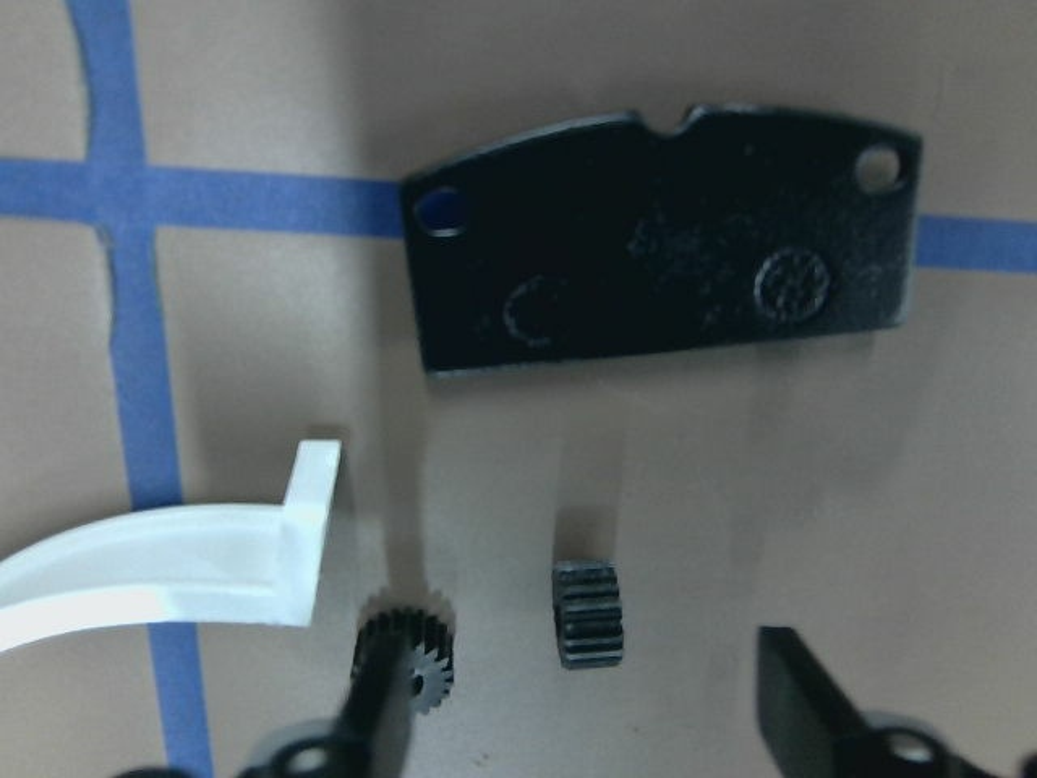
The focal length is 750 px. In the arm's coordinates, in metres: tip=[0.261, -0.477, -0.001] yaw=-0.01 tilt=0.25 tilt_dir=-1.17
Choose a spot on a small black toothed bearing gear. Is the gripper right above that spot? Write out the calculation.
Small black toothed bearing gear: pixel (585, 587)
Going straight down, the gripper lands at: (581, 661)
Offset right in the picture ≈ 0.001 m
Offset up in the picture ≈ 0.019 m
Picture right, in the arm's axes = (cos(yaw), sin(yaw)) = (cos(-0.01), sin(-0.01)) = (1.000, -0.010)
Picture up, in the arm's axes = (-sin(yaw), cos(yaw)) = (0.010, 1.000)
Move = offset right · picture right + offset up · picture up = 0.001 · (1.000, -0.010) + 0.019 · (0.010, 1.000) = (0.001, 0.019) m
Goal = tip + move = (0.261, -0.477) + (0.001, 0.019) = (0.262, -0.458) m
Distance to move = √(0.001² + 0.019²) = 0.019 m
Lined up (within 0.02 m)? 0.019 < 0.02, so yes
